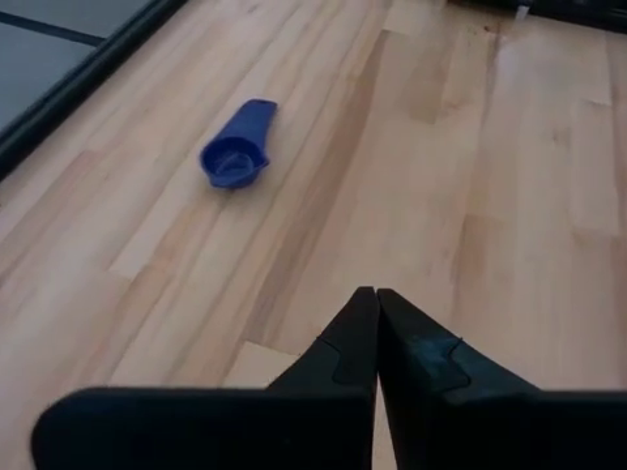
Input: camera to the spot at pixel (615, 105) distance pls
[cm] Round it. Digits only.
Output: 45
Input: How far off is the spot at pixel (210, 76) from the spot at pixel (344, 317)? [cm] Round it. Digits only.
Output: 44
Input: Order the spot at pixel (132, 294) and the spot at pixel (286, 186) by distance to the camera: which is closest?
Output: spot at pixel (132, 294)
Input: From where this photo was taken, how far away is the spot at pixel (344, 317)? [cm] Round it. Digits only.
Output: 8
Input: depth of the spot at pixel (210, 76)
[cm] Round it. Digits only.
Output: 47
Input: Which has the larger distance to the camera, the spot at pixel (135, 336) or the spot at pixel (477, 131)?
Output: spot at pixel (477, 131)
Input: Now find how far the spot at pixel (286, 186) is from the spot at pixel (477, 131). [cm] Round it. Digits only.
Output: 20
